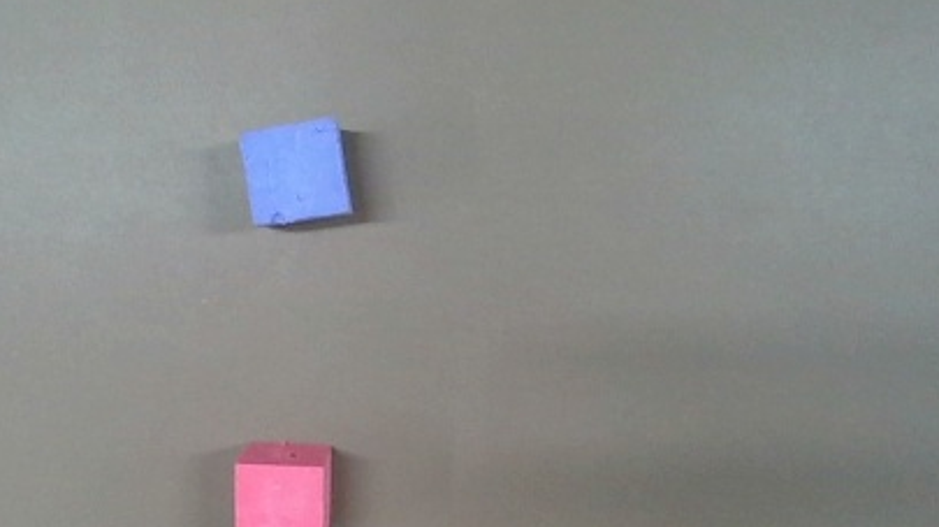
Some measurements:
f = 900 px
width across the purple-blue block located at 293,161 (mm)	61
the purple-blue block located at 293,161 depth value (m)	0.561
